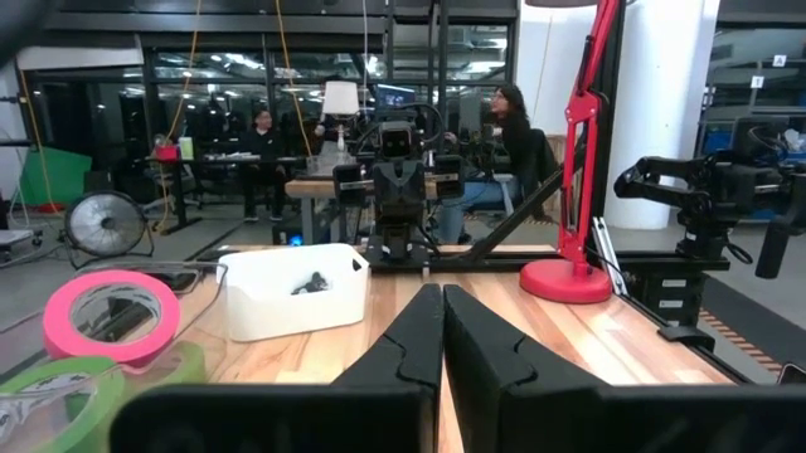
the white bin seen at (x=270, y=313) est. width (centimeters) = 17.7
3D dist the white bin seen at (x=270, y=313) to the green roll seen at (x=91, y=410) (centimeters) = 21.1
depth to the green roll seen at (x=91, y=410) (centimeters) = 32.4
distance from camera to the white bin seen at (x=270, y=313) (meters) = 0.514
